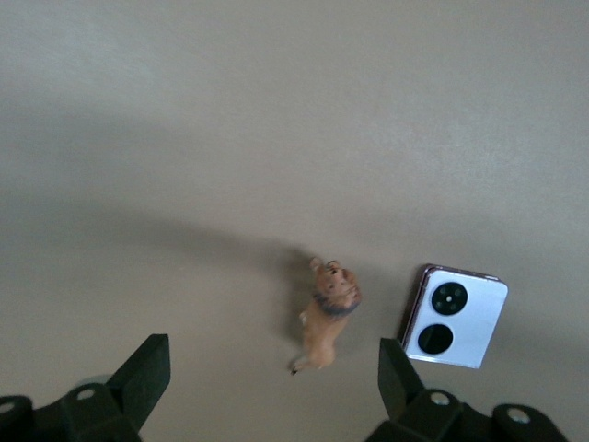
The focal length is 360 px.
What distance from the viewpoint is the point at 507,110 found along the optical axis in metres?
0.28

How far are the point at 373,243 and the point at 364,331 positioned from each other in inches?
3.25

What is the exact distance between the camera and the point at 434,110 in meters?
0.28

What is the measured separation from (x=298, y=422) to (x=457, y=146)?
0.951 ft

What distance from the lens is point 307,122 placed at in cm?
28.0

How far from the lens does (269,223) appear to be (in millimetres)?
297

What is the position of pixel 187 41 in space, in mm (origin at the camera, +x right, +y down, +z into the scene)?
(-82, -136, 264)

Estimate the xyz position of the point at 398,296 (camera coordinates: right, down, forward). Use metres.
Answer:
(0.090, 0.063, 0.317)

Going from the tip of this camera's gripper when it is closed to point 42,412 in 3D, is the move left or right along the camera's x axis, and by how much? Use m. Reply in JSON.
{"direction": "left", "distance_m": 0.065}

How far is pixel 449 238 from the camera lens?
307mm

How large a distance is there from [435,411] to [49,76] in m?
0.32

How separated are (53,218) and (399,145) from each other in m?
0.29

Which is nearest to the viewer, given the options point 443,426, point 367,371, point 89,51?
point 443,426

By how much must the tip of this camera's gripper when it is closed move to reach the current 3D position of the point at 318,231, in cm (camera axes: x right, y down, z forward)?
(2.8, -5.7, 13.6)

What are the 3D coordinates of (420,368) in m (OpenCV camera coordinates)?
(0.116, 0.136, 0.335)

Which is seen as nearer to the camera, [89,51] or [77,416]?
[77,416]

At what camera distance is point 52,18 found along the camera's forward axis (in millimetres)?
257

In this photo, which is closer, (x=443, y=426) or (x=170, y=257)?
(x=443, y=426)

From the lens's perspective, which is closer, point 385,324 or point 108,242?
point 108,242

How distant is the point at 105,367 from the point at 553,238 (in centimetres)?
41.6

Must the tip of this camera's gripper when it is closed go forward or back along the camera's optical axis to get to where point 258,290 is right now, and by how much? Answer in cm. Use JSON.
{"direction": "forward", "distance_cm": 14.6}

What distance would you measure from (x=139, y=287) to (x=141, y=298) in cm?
1.0

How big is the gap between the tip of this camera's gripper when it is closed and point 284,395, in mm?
197

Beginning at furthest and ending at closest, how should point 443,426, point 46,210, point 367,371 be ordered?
point 367,371 → point 46,210 → point 443,426

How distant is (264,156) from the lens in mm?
285

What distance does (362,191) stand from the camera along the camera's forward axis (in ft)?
0.97

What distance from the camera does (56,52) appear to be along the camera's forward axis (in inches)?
10.28
